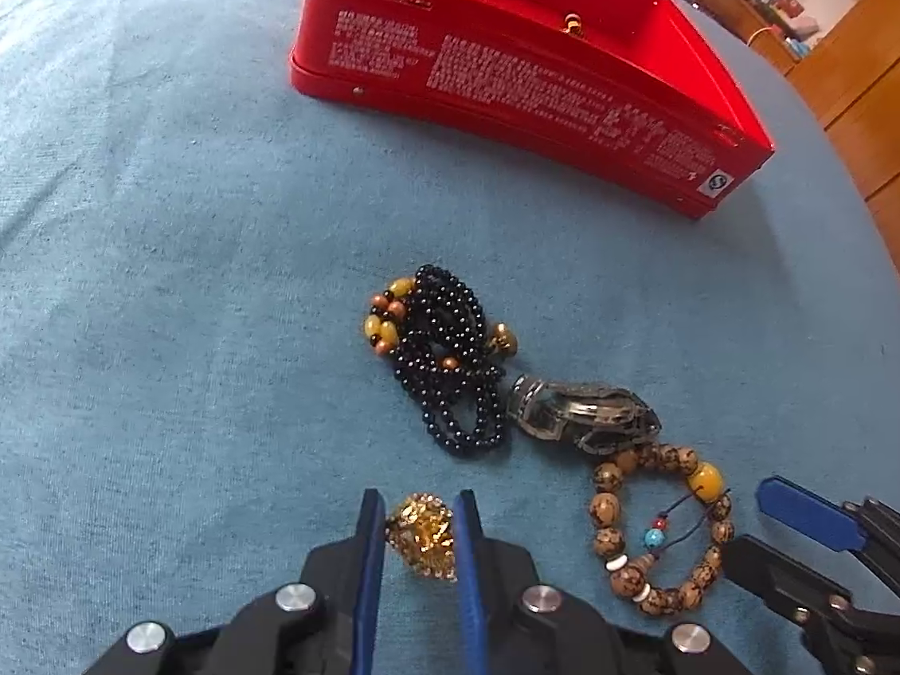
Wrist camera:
Looking at the dark metal watch, how wide is it?
0.9 in or so.
Is the open red tin farther from the camera than the small gold ornament, or is it the other way around?
the open red tin
Along the viewing direction, how far away is the blue-covered round table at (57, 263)?
Depth: 5.2 in.
i need the depth for the dark metal watch
Roughly 6.0 in.
Straight-line distance, the open red tin at (518, 52) to the dark metal watch at (584, 412)?
Estimated: 5.8 in.
